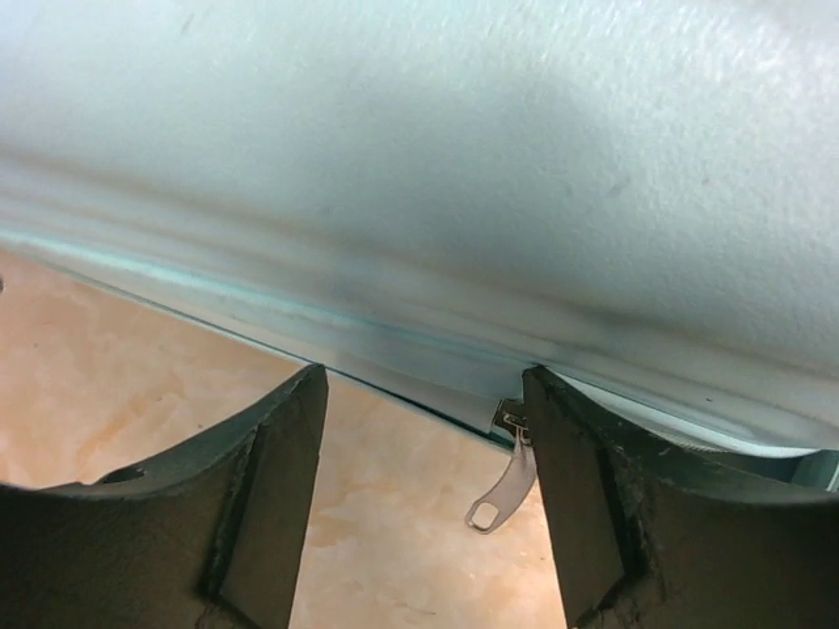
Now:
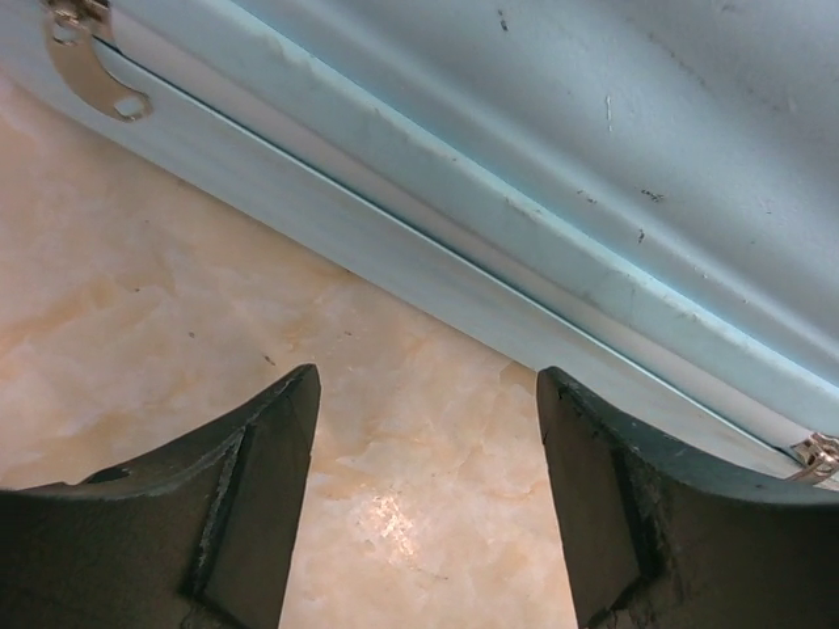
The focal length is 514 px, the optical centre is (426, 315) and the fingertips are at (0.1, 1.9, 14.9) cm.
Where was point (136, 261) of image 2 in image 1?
[158, 377]
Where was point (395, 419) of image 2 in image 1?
[367, 471]
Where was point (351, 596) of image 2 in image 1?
out of view
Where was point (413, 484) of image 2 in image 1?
[390, 527]
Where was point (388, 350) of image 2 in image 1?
[352, 411]
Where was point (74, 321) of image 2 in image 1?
[124, 429]
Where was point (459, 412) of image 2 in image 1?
[425, 456]
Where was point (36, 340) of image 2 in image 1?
[102, 447]
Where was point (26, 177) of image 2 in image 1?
[86, 335]
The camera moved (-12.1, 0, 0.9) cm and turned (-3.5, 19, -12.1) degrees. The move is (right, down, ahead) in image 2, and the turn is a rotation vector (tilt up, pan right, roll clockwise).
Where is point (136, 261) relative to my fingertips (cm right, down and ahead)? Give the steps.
Match in image 1: (158, 377)
Lens distortion: small
With the camera's turn undone = (158, 377) rotated by (3.5, -19, 12.1) degrees = (-120, 263)
Parallax in x = -120 - 136 = -256 px
Pixels from centre = -120 - 426 = -546 px
Depth = (focal length * move right - pixels from centre * move ahead) / parallax = (514 * (-12.1) - (-546) * 0.9) / (-256) = (-6219.4 - (-491.4)) / (-256) = -5728 / (-256) = 22.4 cm
Right of the camera ~ -12.8 cm
Down from the camera ~ -2.4 cm
Offset = (right, down, depth) - fingertips = (-12.8, -2.4, 22.4) - (0.1, 1.9, 14.9) = (-12.9, -4.3, 7.5) cm
Is that point where the fingertips would close? no
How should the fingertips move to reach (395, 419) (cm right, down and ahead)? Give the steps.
Match in image 1: (367, 471)
Lens distortion: small
With the camera's turn undone = (367, 471) rotated by (3.5, -19, 12.1) degrees = (151, 416)
Parallax in x = 151 - 395 = -244 px
Pixels from centre = 151 - 426 = -275 px
Depth = (focal length * move right - pixels from centre * move ahead) / parallax = (514 * (-12.1) - (-275) * 0.9) / (-244) = (-6219.4 - (-247.5)) / (-244) = -5971.9 / (-244) = 24.5 cm
Right of the camera = (x - centre x) * depth / focal length = (395 - 426) * 24.5 / 514 = -1.5 cm
Down from the camera = (y - centre y) * depth / focal length = (419 - 315) * 24.5 / 514 = 5.0 cm
Offset = (right, down, depth) - fingertips = (-1.5, 5.0, 24.5) - (0.1, 1.9, 14.9) = (-1.6, 3.1, 9.6) cm
Is that point where the fingertips would close? no
